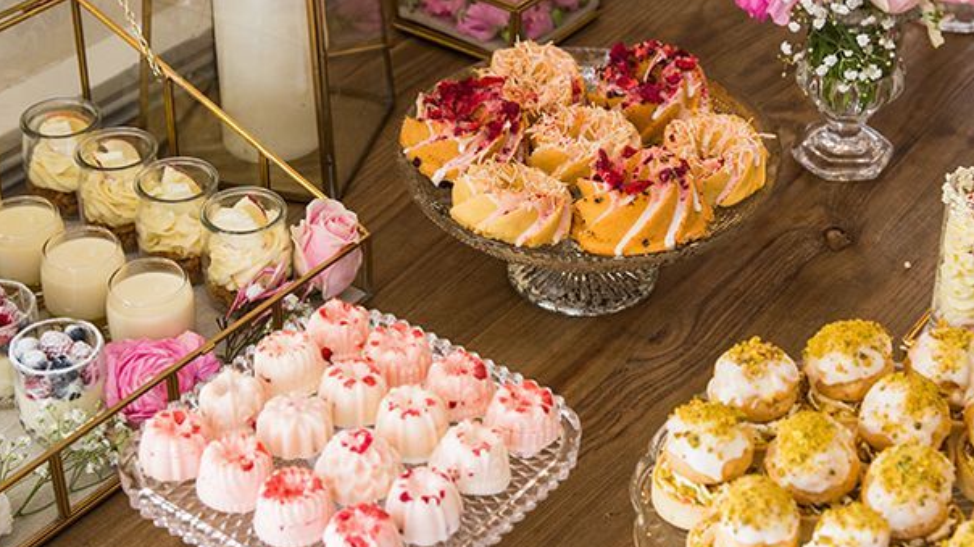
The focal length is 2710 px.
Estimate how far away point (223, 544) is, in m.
1.501
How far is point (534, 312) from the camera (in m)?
1.735
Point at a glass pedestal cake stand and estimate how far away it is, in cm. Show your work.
Pixel: (568, 260)
Opposite edges: (444, 231), (771, 186)
Span in pixels = √((771 - 444)² + (231 - 186)²) = 330 px
Actual span ≈ 21.2 cm
Distance from the camera = focal length · actual span / span in pixels = 2710 · 21.2 / 330 = 174.1 cm
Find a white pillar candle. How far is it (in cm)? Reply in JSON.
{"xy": [265, 65], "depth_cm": 178.7}
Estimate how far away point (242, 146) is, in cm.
174.2
